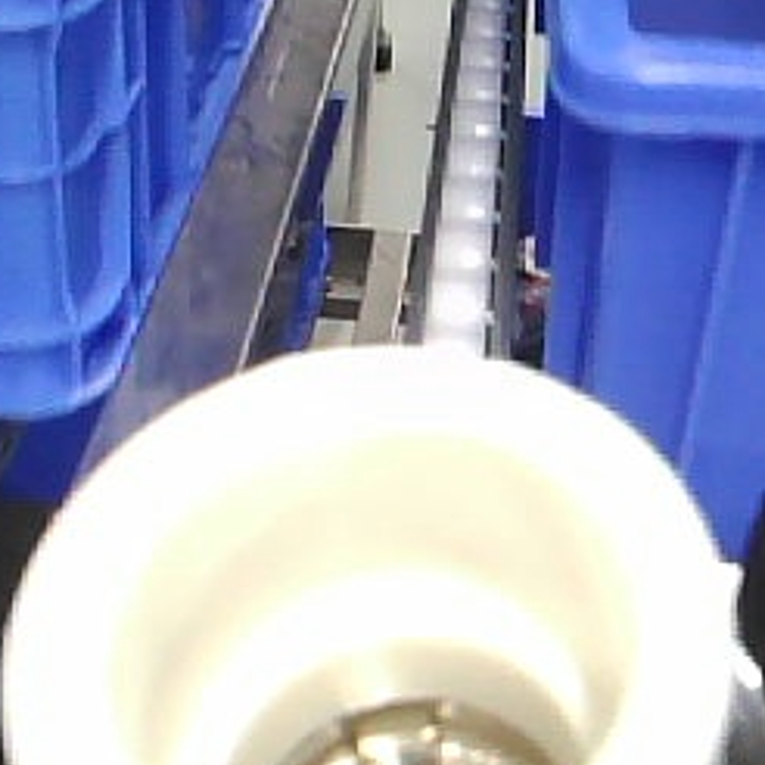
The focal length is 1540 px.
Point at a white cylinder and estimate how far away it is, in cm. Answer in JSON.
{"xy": [390, 533], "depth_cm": 11.0}
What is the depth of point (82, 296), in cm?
47.6
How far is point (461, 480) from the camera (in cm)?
10.9
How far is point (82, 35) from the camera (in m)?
0.423
